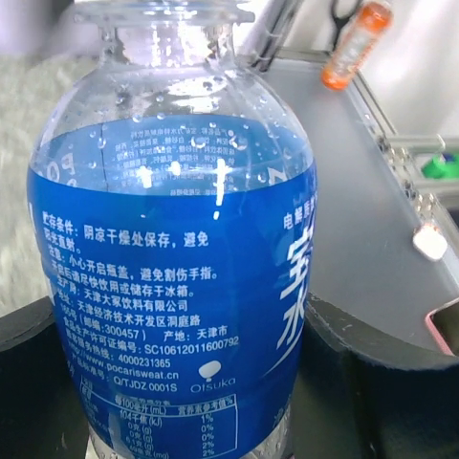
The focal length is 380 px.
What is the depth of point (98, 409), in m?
0.077
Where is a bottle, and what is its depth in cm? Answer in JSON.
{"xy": [375, 18], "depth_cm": 70.1}
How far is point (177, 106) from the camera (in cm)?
6.4
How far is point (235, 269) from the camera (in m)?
0.062
